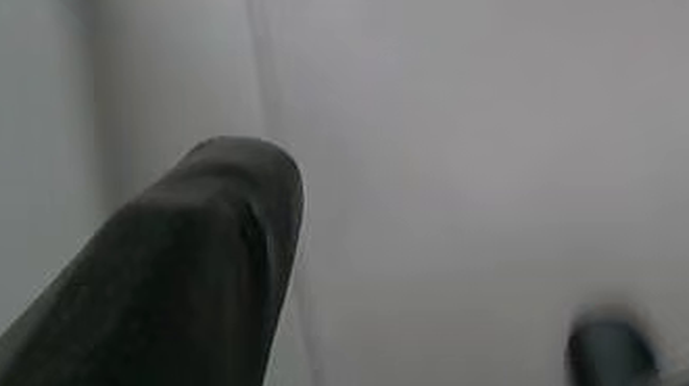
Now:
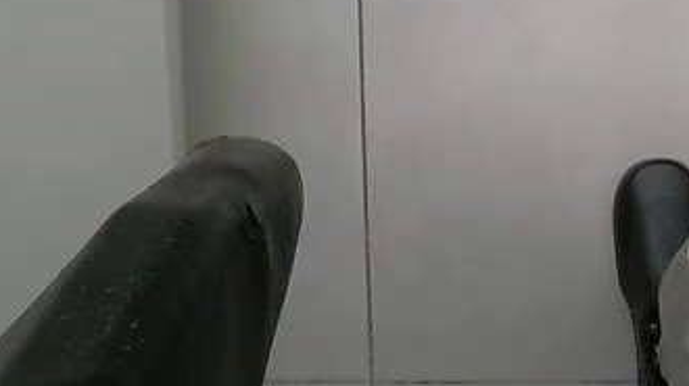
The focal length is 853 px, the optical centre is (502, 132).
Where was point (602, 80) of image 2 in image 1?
[531, 246]
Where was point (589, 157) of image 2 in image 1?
[532, 322]
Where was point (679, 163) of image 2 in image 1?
[616, 321]
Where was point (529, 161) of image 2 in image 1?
[475, 336]
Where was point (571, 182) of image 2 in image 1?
[518, 350]
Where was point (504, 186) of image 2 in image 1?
[454, 365]
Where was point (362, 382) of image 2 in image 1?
out of view
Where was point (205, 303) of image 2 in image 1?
on the gripper
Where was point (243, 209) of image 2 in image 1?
on the gripper
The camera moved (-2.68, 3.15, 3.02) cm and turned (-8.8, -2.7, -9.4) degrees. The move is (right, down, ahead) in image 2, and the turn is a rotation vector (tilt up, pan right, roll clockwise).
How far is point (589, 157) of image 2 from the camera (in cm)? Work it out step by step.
In image 1: (532, 322)
Lens distortion: small
With the camera's turn undone = (532, 322) rotated by (8.8, 2.7, 9.4) degrees = (551, 194)
Shift in x = 551 - 589 = -38 px
Pixels from centre = 551 - 502 = 49 px
Depth = (focal length × move right - pixels from centre × move ahead) / shift = (853 × (-2.68) - 49 × 3.02) / (-38) = (-2286.04 - 147.98) / (-38) = -2434.02 / (-38) = 64.1 cm
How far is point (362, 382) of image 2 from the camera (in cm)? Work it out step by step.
In image 1: out of view, so can't triangulate
Depth ≈ 66.5 cm
